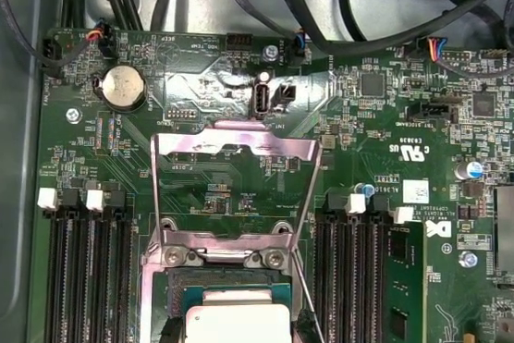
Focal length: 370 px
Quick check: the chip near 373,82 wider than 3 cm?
No

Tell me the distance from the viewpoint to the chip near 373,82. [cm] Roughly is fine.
18 cm

